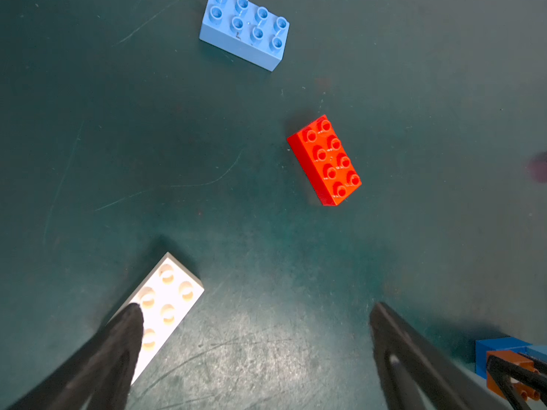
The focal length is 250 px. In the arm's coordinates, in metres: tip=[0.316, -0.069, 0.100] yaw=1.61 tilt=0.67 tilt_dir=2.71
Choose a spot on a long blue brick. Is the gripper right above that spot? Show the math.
Long blue brick: pixel (241, 27)
Going straight down, the gripper lands at: (215, 272)
Error right in the picture ≈ 0.013 m
Error up in the picture ≈ 0.164 m
Picture right, in the arm's axes = (cos(yaw), sin(yaw)) = (cos(1.61), sin(1.61)) = (-0.039, 0.999)
Picture up, in the arm's axes = (-sin(yaw), cos(yaw)) = (-0.999, -0.039)
Move = error right × picture right + error up × picture up = 0.013 × (-0.039, 0.999) + 0.164 × (-0.999, -0.039) = (-0.164, 0.007) m
New position = tip + move = (0.316, -0.069) + (-0.164, 0.007) = (0.152, -0.062) m
Distance to move = √((-0.164)² + 0.007²) = 0.164 m
Lined up (within 0.02 m)? 0.164 ≥ 0.02, so no
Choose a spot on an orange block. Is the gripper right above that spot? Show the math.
Orange block: pixel (515, 358)
Going straight down, the gripper lands at: (215, 272)
Error right in the picture ≈ 0.276 m
Error up in the picture ≈ -0.089 m
Picture right, in the arm's axes = (cos(yaw), sin(yaw)) = (cos(1.61), sin(1.61)) = (-0.039, 0.999)
Picture up, in the arm's axes = (-sin(yaw), cos(yaw)) = (-0.999, -0.039)
Move = error right × picture right + error up × picture up = 0.276 × (-0.039, 0.999) + (-0.089) × (-0.999, -0.039) = (0.078, 0.279) m
New position = tip + move = (0.316, -0.069) + (0.078, 0.279) = (0.394, 0.210) m
Distance to move = √(0.078² + 0.279²) = 0.290 m
Lined up (within 0.02 m)? 0.290 ≥ 0.02, so no
